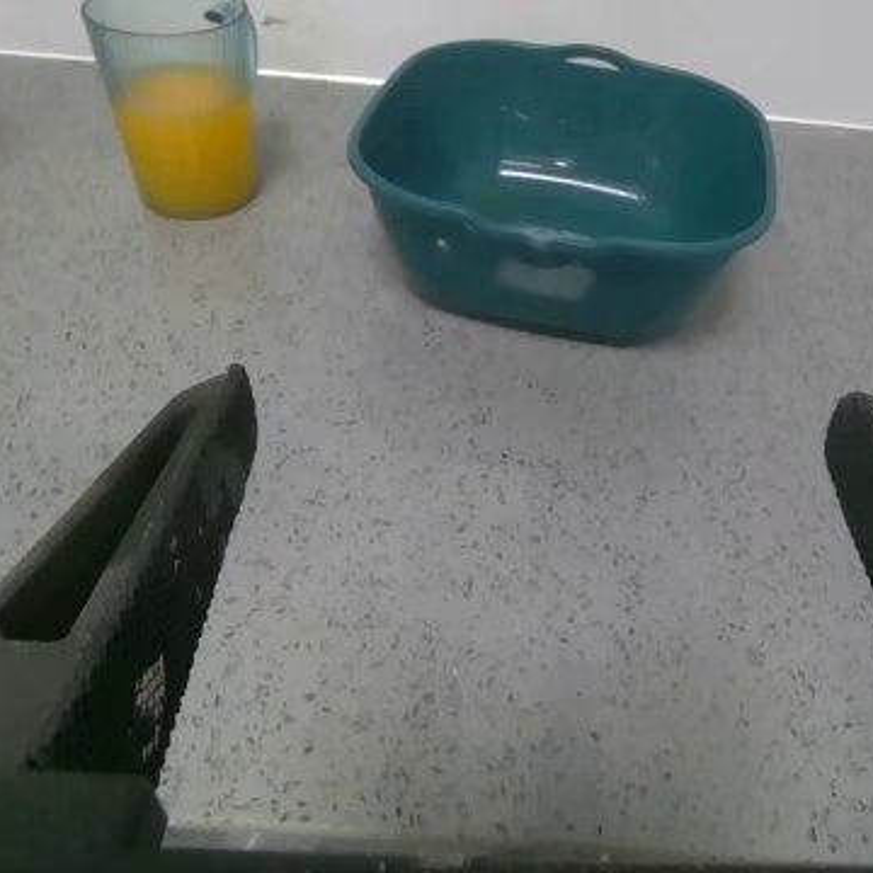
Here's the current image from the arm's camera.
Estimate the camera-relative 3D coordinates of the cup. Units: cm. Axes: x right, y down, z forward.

(-17.0, -22.6, 44.4)

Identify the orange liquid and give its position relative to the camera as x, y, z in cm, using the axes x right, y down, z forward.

(-17.6, -20.0, 46.9)

